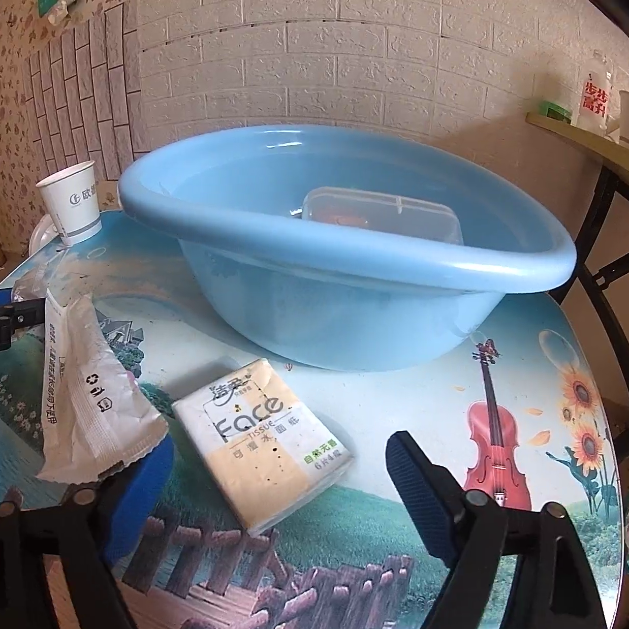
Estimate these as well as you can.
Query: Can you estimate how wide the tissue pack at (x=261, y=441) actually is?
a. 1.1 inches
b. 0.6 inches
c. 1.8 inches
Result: c
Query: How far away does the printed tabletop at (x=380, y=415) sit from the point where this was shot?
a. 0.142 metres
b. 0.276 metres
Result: a
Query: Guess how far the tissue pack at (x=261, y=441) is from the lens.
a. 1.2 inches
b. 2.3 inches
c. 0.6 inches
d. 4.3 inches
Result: d
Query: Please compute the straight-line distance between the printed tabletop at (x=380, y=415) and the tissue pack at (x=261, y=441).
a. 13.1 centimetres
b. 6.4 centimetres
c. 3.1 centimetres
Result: b
